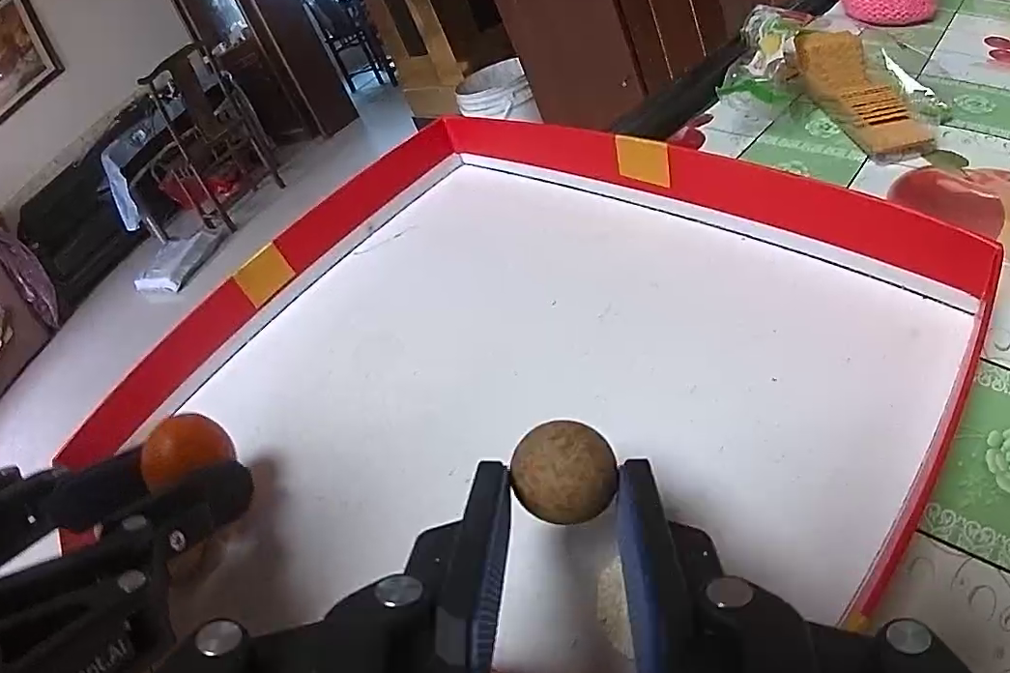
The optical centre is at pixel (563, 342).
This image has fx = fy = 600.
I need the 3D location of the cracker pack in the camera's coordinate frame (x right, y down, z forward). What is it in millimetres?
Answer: [144, -108, 237]
